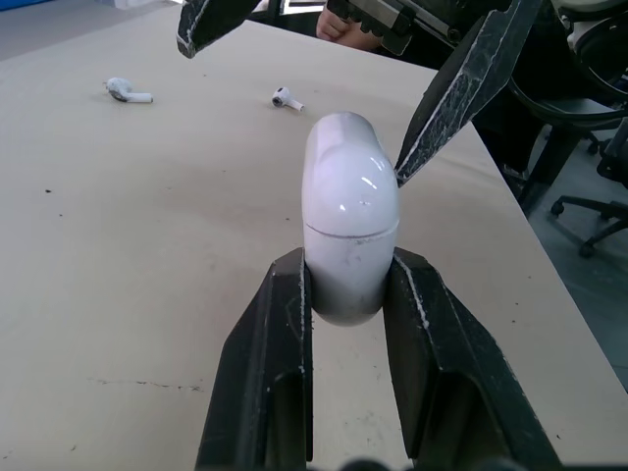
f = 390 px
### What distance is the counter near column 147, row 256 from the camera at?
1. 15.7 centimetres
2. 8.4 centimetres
1. 15.7 centimetres

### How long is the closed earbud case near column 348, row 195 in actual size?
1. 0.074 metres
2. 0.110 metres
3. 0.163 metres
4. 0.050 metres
4. 0.050 metres

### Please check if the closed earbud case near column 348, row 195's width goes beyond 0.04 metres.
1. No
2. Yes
1. No

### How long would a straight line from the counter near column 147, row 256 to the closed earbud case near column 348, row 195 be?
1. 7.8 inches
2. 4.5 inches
2. 4.5 inches

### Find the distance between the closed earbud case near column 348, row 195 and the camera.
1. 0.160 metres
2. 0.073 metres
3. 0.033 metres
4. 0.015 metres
2. 0.073 metres

